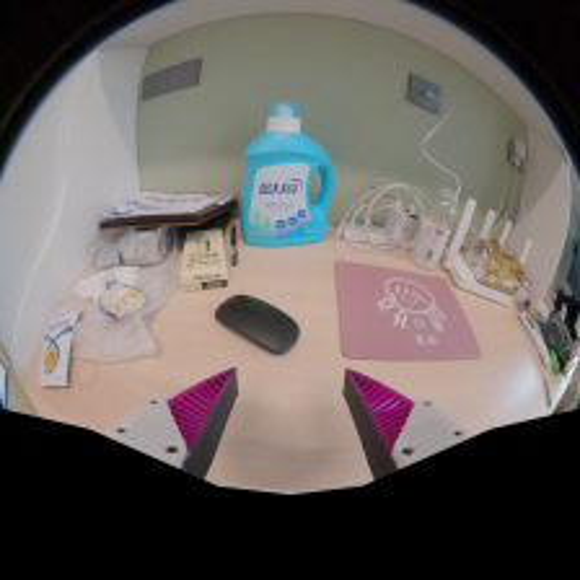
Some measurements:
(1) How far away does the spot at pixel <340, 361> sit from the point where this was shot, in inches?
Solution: around 10.1 inches
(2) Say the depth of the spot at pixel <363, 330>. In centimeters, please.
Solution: around 29.5 centimeters
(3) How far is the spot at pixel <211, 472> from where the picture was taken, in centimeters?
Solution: around 14.4 centimeters
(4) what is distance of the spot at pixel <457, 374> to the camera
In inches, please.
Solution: around 9.3 inches
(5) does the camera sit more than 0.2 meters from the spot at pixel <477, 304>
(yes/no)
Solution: yes
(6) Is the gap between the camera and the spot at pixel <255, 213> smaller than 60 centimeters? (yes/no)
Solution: yes
